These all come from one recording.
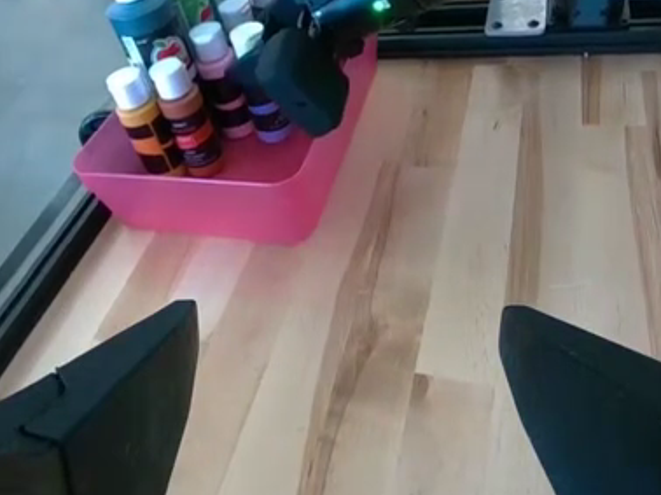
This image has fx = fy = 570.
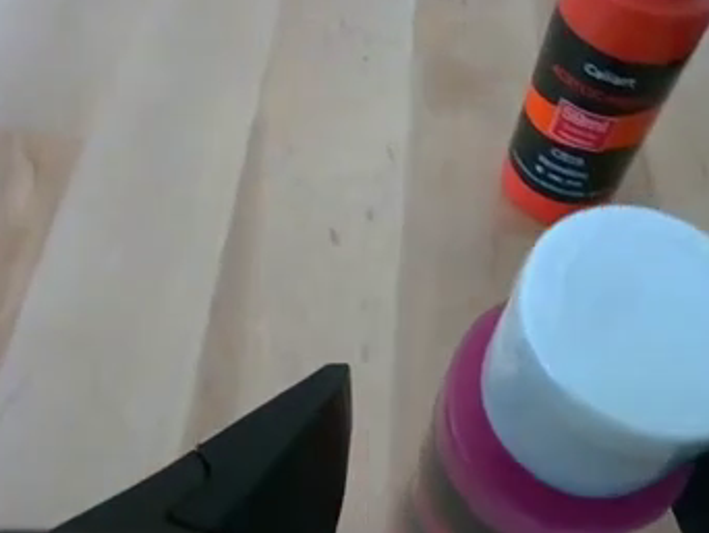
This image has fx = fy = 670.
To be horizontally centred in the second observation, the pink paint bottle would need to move left.
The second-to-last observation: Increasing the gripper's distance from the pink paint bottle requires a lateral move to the right.
